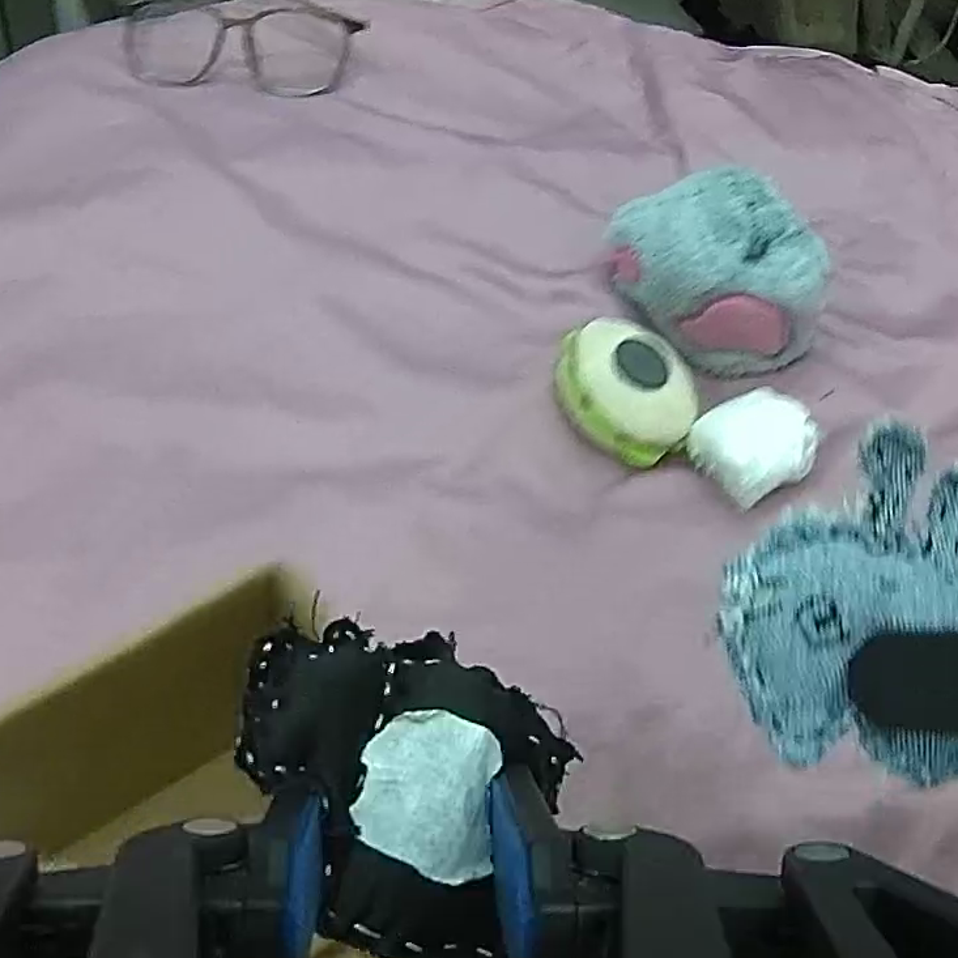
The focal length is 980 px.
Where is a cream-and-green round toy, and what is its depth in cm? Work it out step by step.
Pixel: (626, 391)
Opposite edges: (566, 333), (680, 447)
Span in pixels = sqrt((680 - 566)^2 + (447 - 333)^2) = 161 px
Real span ≈ 6.5 cm
Depth = focal length * real span / span in pixels = 980 * 6.5 / 161 = 39.6 cm
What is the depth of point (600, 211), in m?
0.455
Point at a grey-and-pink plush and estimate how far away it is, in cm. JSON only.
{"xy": [724, 273], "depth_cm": 36.9}
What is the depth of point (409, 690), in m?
0.142
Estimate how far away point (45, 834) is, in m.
0.265
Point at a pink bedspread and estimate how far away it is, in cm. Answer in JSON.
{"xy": [228, 313], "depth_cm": 40.3}
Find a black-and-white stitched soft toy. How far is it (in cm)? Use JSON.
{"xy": [424, 731], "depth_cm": 13.8}
